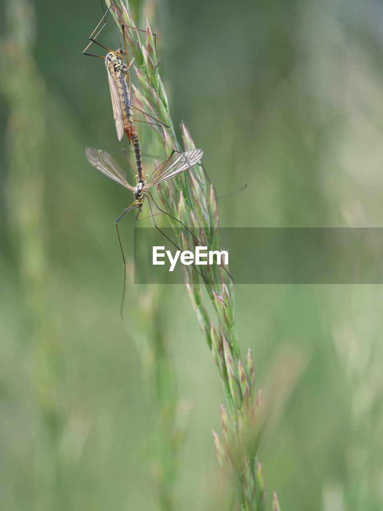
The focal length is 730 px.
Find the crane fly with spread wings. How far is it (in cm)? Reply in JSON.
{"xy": [143, 187], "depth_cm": 12.9}
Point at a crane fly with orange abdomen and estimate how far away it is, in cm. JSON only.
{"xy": [118, 83], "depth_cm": 13.4}
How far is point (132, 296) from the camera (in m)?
0.122
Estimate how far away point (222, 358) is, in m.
0.101
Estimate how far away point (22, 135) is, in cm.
14.2
